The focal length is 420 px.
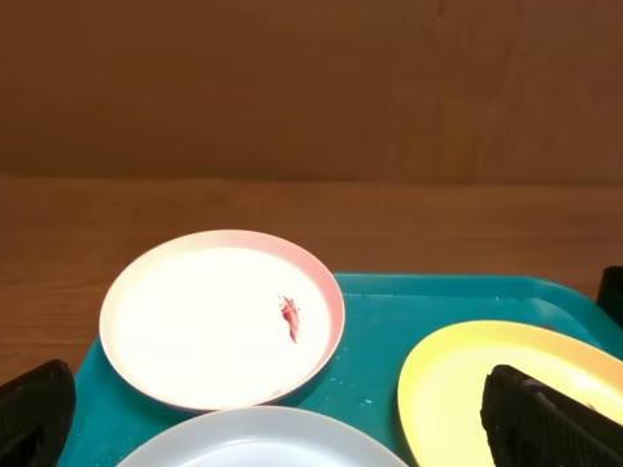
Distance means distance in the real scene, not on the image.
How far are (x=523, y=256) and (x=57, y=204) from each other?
1.799 ft

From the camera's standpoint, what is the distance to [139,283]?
338 mm

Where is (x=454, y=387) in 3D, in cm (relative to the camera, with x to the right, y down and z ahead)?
(10.0, 10.8, 30.2)

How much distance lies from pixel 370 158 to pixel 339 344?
34.7 centimetres

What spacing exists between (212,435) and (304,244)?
247mm

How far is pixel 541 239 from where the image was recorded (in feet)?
1.649

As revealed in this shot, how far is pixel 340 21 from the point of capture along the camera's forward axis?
514 millimetres

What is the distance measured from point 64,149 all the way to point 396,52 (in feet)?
1.596

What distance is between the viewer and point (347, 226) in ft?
1.638

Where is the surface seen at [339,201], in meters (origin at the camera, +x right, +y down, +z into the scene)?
(0.035, -0.042, 0.556)

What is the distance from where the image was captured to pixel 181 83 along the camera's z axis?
21.54 inches

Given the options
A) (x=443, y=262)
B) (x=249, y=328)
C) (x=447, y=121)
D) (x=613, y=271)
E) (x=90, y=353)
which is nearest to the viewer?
(x=90, y=353)

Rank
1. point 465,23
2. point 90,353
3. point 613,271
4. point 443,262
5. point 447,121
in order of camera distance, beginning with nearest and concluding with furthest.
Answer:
point 90,353
point 613,271
point 443,262
point 465,23
point 447,121

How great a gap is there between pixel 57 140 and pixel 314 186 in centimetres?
38.1

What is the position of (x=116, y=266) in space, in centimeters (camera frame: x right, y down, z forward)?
(-19.2, 3.3, 40.1)

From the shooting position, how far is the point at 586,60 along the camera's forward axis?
1.848 feet

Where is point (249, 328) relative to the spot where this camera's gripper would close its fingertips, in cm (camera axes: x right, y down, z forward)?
(-4.1, 4.1, 23.4)

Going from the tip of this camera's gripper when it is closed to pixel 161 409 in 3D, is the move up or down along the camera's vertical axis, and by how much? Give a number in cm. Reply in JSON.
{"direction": "down", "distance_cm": 8.1}

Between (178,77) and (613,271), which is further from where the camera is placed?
(178,77)

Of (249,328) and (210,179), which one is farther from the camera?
(210,179)

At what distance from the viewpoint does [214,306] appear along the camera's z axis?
1.128 ft

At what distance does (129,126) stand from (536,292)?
0.537 metres

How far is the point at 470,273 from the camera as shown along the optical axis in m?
0.433

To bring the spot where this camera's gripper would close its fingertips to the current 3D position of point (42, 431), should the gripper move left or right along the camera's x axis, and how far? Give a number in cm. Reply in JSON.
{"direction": "left", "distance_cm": 4.5}

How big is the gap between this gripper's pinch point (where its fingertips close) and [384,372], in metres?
0.234

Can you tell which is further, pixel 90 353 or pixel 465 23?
pixel 465 23

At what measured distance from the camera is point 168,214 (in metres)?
0.497
